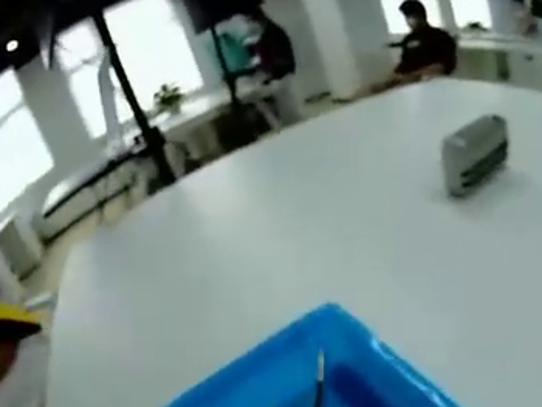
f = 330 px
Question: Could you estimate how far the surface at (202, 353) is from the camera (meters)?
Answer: 0.246 m

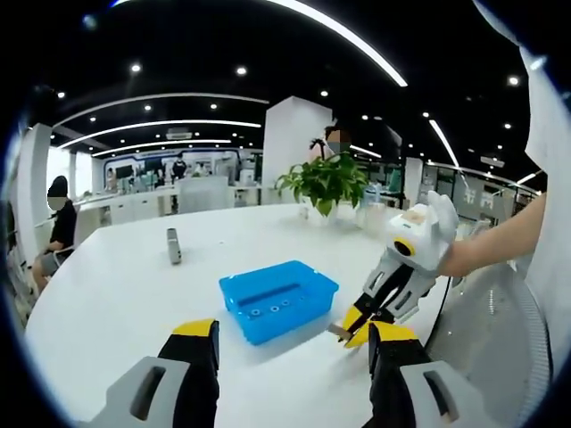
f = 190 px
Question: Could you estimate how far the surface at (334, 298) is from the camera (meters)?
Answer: 0.346 m

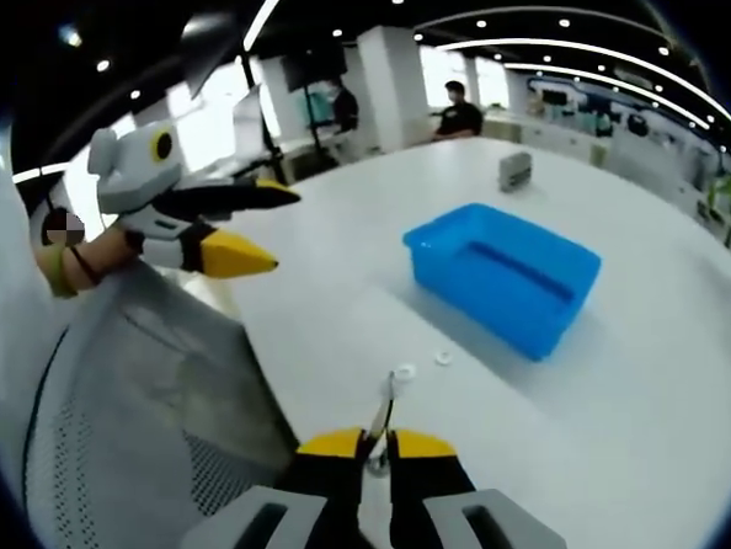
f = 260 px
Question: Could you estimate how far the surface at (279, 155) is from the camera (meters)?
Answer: 0.857 m

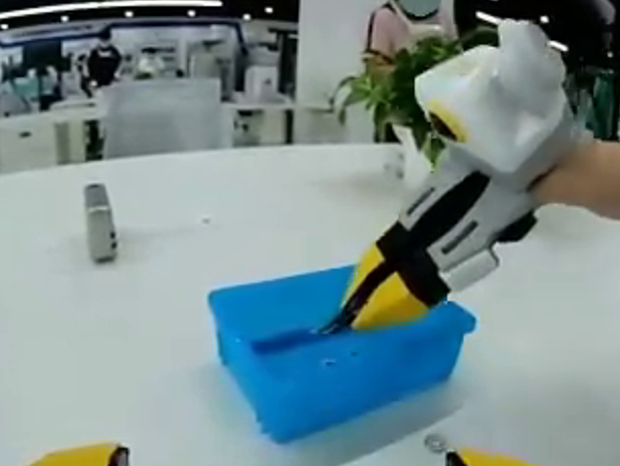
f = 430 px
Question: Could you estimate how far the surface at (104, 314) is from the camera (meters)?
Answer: 0.364 m

